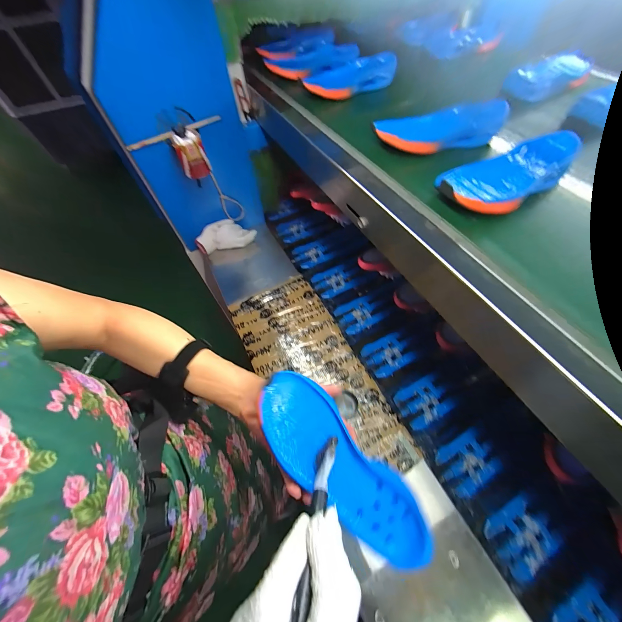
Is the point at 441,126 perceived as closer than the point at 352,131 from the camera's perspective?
Yes

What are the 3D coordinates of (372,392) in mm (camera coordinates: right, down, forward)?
(141, 188, 616)

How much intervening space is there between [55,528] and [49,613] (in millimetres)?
41

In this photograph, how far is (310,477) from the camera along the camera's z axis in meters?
0.297

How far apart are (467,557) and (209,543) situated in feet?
1.510

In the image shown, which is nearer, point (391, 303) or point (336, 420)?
point (336, 420)

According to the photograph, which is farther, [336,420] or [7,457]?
[336,420]

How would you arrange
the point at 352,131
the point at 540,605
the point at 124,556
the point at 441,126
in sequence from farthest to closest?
the point at 540,605, the point at 352,131, the point at 441,126, the point at 124,556

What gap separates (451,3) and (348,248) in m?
0.686

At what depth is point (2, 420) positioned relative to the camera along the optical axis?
0.494 ft

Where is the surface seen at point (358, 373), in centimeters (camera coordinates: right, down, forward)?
(11.4, 15.0, 63.8)

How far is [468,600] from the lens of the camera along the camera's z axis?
441mm

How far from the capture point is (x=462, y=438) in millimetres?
591

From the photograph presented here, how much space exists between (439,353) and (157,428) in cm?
72.4

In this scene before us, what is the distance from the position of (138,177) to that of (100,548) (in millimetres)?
808

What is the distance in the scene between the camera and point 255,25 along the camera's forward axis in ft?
1.942

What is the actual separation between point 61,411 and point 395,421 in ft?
1.856

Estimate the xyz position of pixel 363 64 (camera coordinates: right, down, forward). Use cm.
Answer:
(11.6, -54.5, 59.1)

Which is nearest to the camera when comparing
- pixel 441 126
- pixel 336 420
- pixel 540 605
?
pixel 336 420

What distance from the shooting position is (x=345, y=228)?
931mm

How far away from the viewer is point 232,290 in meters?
1.138

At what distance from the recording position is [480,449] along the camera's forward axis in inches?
22.72

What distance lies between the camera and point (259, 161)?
2.680ft
